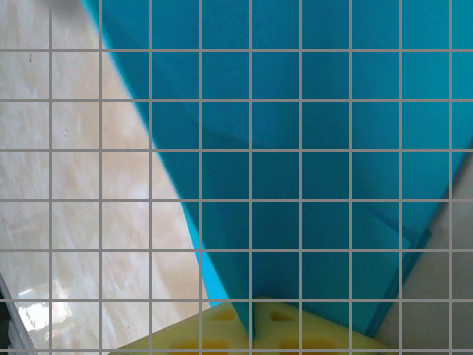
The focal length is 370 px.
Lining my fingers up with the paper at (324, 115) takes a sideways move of 14 millimetres right.
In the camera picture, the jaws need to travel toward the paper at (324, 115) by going up.
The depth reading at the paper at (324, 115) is 69 millimetres.
